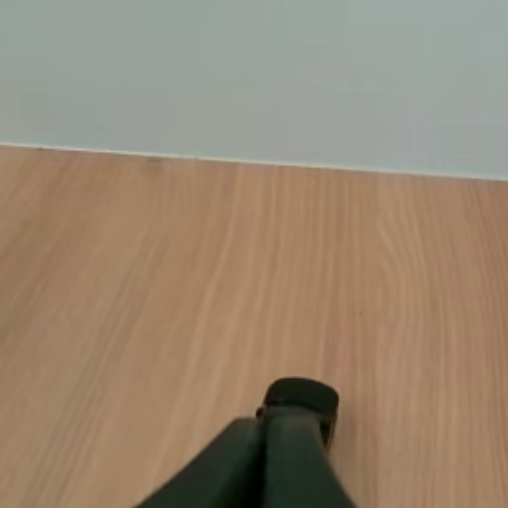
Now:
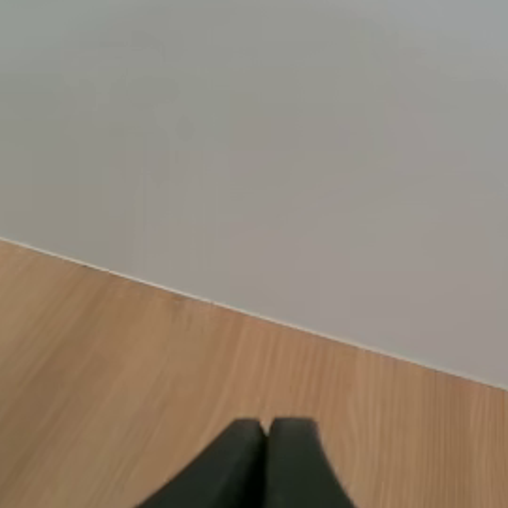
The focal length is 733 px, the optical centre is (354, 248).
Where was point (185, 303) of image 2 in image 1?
[164, 164]
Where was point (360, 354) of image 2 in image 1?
[381, 178]
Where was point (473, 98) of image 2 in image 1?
out of view
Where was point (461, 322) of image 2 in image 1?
[491, 109]
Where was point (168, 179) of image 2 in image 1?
[104, 8]
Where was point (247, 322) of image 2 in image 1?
[241, 170]
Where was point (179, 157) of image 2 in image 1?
out of view
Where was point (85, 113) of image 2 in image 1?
out of view
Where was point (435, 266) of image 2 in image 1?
[445, 42]
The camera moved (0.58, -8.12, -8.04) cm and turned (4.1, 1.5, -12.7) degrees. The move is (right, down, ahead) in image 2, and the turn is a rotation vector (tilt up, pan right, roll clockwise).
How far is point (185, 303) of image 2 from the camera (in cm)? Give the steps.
Same point in image 1: (164, 164)
Lens distortion: small
With the camera's turn undone = (164, 164) rotated by (-4.1, -1.5, 12.7) degrees = (162, 174)
Disparity in y = 174 - 303 = -129 px
Pixels from centre = 174 - 248 = -74 px
Depth = (focal length * move down - pixels from centre * move ahead) / disparity = (733 * (-8.12) - (-74) * (-8.04)) / (-129) = (-5951.96 - 594.96) / (-129) = -6546.92 / (-129) = 50.8 cm
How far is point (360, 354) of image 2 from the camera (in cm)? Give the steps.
Same point in image 1: (381, 178)
Lens distortion: small
With the camera's turn undone = (381, 178) rotated by (-4.1, -1.5, 12.7) degrees = (371, 236)
Disparity in y = 236 - 354 = -118 px
Pixels from centre = 236 - 248 = -12 px
Depth = (focal length * move down - pixels from centre * move ahead) / disparity = (733 * (-8.12) - (-12) * (-8.04)) / (-118) = (-5951.96 - 96.48) / (-118) = -6048.44 / (-118) = 51.3 cm
